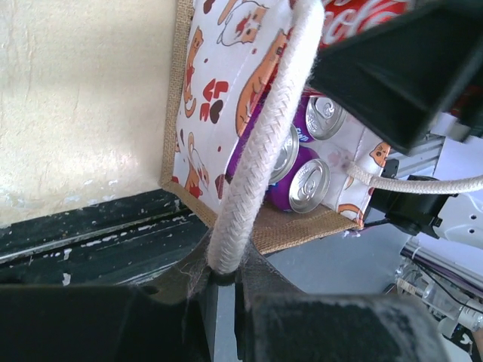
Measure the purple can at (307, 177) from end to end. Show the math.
Actual size ≈ 5.6 cm
Edge pixels: (283, 210), (321, 160)
Apparent size = √((321 − 283)² + (210 − 160)²) = 63 px
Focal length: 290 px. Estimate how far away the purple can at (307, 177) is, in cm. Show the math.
Distance = focal length × actual size / apparent size = 290 × 5.6 / 63 = 25.8 cm
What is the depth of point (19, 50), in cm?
20.7
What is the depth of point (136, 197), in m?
0.300
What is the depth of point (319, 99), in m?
0.248
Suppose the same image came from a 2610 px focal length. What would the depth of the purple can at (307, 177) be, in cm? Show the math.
Distance = focal length × actual size / apparent size = 2610 × 5.6 / 63 = 232.0 cm
